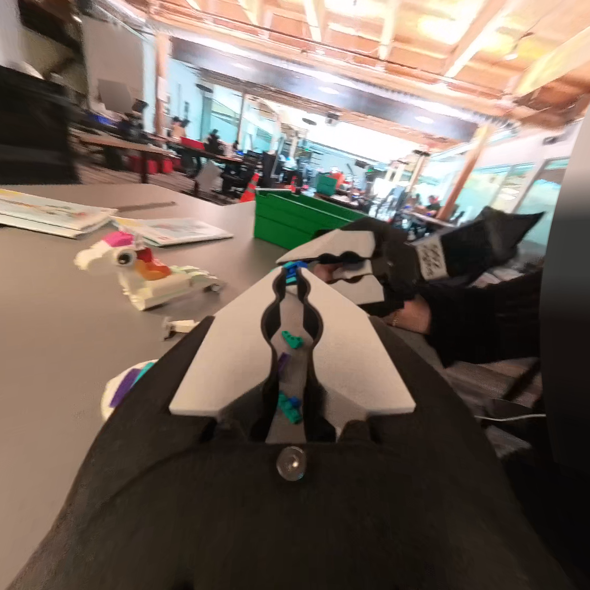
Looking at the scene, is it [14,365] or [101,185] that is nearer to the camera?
[14,365]

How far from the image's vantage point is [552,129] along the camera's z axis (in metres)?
4.36

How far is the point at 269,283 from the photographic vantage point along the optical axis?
116 millimetres

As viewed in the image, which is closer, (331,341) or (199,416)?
(199,416)

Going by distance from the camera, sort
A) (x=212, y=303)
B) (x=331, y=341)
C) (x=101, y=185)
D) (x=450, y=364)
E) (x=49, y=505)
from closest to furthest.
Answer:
(x=331, y=341) < (x=49, y=505) < (x=212, y=303) < (x=450, y=364) < (x=101, y=185)

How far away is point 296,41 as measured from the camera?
16.136 feet

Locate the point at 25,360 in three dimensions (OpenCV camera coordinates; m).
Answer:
(-0.188, 0.046, 0.172)

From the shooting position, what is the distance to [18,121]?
1396 millimetres

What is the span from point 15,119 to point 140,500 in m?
2.27

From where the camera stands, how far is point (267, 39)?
496.1 cm

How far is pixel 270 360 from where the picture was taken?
7.7 cm

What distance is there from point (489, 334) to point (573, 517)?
19.3cm

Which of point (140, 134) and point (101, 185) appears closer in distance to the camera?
point (101, 185)

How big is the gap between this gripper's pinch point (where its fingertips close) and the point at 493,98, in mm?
6535

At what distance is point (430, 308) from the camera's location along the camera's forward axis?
0.35 meters

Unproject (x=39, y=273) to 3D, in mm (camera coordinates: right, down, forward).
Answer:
(-265, -22, 257)

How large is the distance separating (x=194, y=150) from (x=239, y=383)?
4.95 metres

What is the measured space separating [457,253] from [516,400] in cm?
88.6

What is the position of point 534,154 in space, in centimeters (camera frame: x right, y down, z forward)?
(453.6, -265.9, 468.2)

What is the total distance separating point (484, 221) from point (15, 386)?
0.34 m

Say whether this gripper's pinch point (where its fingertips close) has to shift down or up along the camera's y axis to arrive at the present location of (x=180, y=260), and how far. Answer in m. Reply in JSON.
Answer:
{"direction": "up", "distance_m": 0.037}

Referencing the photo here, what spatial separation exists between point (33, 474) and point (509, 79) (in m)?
6.86

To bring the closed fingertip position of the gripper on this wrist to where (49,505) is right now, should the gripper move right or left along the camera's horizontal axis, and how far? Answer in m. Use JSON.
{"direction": "left", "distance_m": 0.115}

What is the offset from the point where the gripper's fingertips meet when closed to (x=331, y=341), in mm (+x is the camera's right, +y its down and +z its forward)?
(12, 31, -67)

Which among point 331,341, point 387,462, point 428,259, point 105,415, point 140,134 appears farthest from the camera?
point 140,134

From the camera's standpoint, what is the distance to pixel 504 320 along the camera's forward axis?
1.115 feet

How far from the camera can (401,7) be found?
3.76 meters
